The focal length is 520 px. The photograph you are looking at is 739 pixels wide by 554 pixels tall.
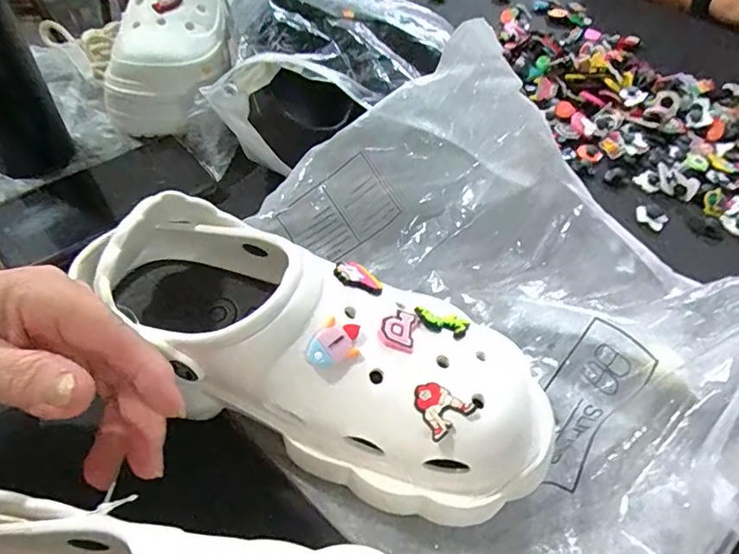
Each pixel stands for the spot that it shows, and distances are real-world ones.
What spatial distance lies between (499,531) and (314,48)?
1.186 feet

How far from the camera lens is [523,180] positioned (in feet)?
1.29

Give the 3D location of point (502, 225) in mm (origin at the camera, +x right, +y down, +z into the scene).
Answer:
(101, -39, 395)

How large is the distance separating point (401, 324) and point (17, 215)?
0.32 meters

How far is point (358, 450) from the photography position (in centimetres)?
24.6

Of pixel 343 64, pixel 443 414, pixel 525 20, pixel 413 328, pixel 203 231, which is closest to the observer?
pixel 443 414

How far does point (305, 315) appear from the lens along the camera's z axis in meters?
0.23

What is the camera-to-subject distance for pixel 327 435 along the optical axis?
0.25 m

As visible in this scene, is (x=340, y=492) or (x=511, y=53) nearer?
(x=340, y=492)

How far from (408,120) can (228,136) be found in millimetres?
167

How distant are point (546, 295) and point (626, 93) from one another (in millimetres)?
282

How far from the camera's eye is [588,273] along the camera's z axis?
1.284 feet

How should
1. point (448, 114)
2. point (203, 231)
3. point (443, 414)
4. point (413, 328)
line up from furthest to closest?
1. point (448, 114)
2. point (203, 231)
3. point (413, 328)
4. point (443, 414)

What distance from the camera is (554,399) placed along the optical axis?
31.8 cm

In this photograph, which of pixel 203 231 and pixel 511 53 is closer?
pixel 203 231

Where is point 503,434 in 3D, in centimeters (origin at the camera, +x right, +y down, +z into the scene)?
(6.2, 7.3, 23.9)

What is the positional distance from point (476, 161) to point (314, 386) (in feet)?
0.72

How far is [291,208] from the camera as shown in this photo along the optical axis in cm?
36.9

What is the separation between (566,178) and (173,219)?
0.28 meters

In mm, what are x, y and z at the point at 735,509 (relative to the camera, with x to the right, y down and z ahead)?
(199, 127, 282)

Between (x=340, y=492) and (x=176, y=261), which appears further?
(x=176, y=261)

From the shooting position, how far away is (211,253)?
1.044 feet

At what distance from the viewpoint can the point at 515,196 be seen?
0.40m
